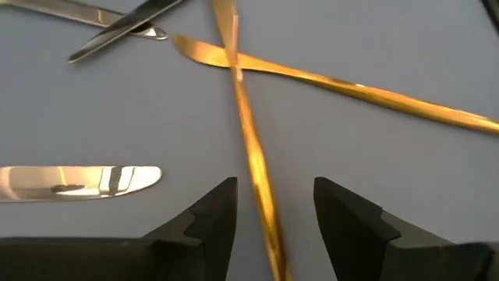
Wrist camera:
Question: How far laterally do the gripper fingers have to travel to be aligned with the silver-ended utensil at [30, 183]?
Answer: Maybe 0.114 m left.

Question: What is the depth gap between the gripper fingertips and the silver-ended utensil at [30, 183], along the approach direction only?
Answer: Estimated 0.007 m.

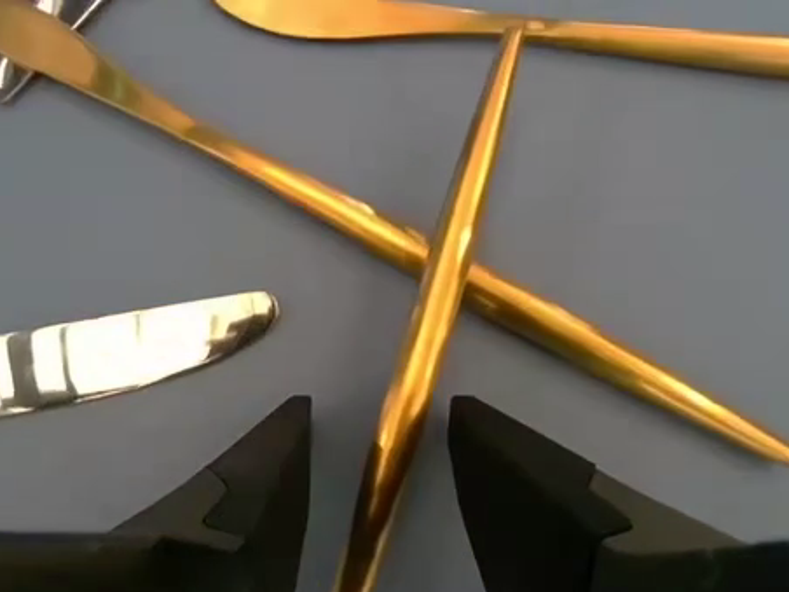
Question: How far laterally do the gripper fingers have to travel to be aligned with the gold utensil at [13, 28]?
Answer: Maybe 0.083 m left.

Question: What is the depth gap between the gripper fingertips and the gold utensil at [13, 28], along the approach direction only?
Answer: Estimated 0.049 m.

